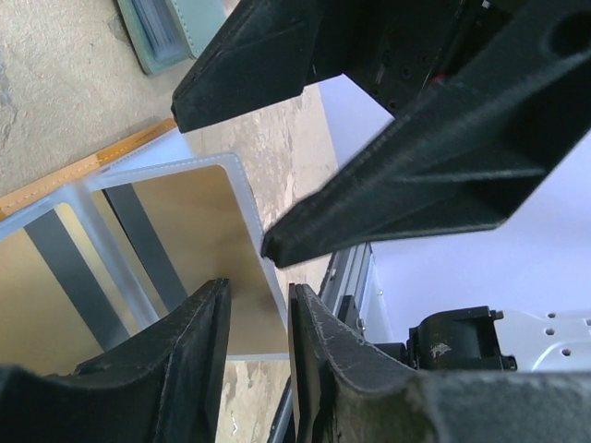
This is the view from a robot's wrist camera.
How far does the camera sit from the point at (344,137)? 57.9 cm
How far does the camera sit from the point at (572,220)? 56.1 cm
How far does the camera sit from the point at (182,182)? 13.0 cm
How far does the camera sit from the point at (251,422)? 24.0 cm
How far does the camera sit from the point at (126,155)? 16.3 cm
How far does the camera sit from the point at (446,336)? 34.9 cm
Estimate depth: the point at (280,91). 15.4 cm
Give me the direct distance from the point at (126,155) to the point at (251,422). 17.4 cm
